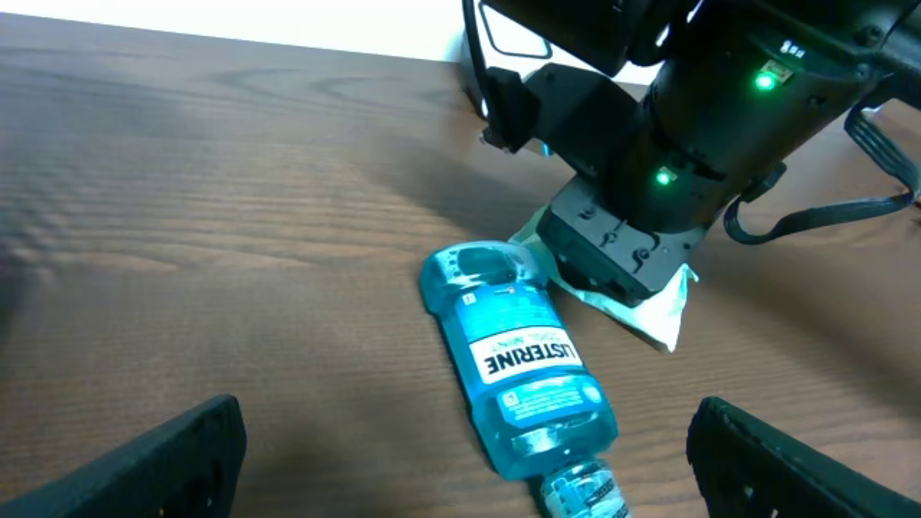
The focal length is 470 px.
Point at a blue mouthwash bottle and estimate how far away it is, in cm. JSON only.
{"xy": [544, 423], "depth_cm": 20.9}
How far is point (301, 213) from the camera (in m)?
0.329
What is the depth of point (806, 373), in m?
0.322
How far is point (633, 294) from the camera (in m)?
0.225
